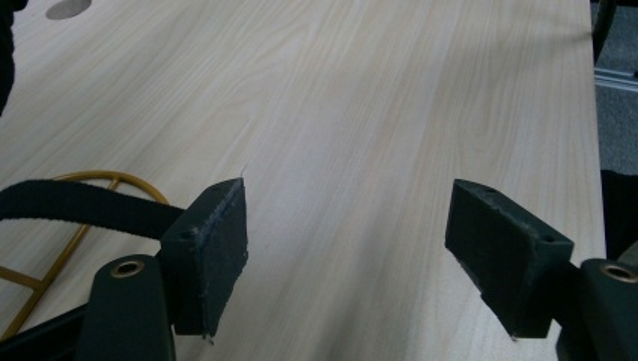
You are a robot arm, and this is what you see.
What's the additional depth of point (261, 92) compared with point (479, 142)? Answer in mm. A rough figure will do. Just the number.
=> 43
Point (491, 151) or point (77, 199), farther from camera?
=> point (491, 151)
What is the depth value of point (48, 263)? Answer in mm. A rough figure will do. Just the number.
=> 191
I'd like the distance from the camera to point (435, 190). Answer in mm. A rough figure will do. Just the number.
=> 199
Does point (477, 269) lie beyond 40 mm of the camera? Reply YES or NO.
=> YES
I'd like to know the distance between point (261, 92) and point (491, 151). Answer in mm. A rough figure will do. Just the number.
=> 173
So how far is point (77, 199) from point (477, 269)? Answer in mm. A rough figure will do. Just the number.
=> 119
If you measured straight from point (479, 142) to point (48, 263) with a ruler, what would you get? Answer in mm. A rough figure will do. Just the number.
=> 277
